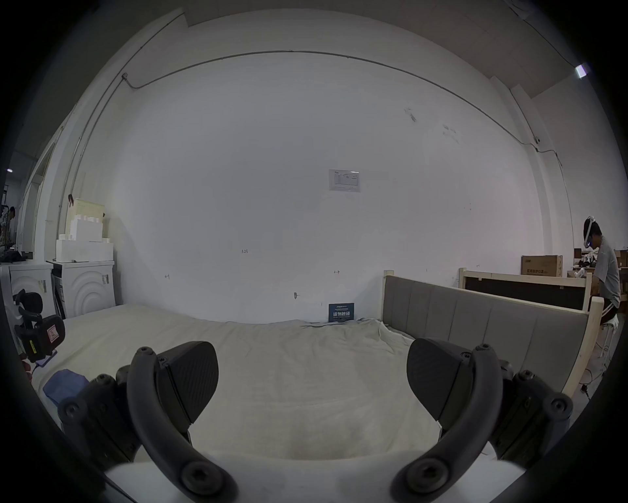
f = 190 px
Operator: Depth of pixel (451, 146) from the viewer (m)? Digits only.
Robot: 1.38
Operator: distance camera pixel (373, 294)
In m, please. Digits only.
Robot: 1.25
Operator: Which is the closer of the two, pixel (437, 165) or pixel (216, 248)?
Robot: pixel (216, 248)
Operator: Let me know the depth of pixel (383, 171). In m, please. Digits only.
Robot: 1.28
Operator: What's the distance from my viewpoint to pixel (467, 255) (m)? Digits only.
Robot: 1.36
Operator: What distance is pixel (330, 162) from the camera at (m)? Digits only.
Robot: 1.24
